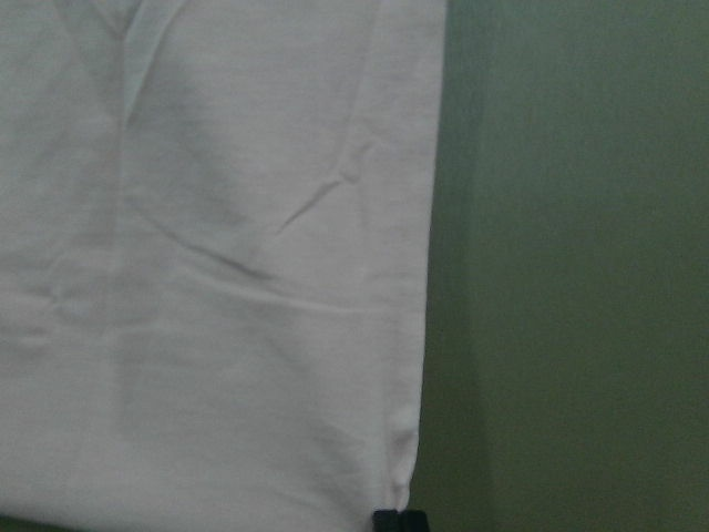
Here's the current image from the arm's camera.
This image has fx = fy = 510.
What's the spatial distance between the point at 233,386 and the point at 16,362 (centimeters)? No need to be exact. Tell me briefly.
Between the point at 233,386 and the point at 16,362, the distance is 8 centimeters.
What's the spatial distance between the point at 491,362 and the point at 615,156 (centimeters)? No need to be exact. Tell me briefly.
Between the point at 491,362 and the point at 615,156, the distance is 8 centimeters.
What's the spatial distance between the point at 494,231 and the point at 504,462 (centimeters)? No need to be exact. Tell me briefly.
Between the point at 494,231 and the point at 504,462, the distance is 8 centimeters.
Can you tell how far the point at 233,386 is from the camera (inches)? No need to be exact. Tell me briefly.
The distance from the camera to the point at 233,386 is 7 inches.
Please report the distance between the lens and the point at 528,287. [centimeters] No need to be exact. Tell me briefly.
The camera is separated from the point at 528,287 by 18 centimeters.
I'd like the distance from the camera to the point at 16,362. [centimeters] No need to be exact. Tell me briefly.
The camera sees the point at 16,362 at a depth of 18 centimeters.
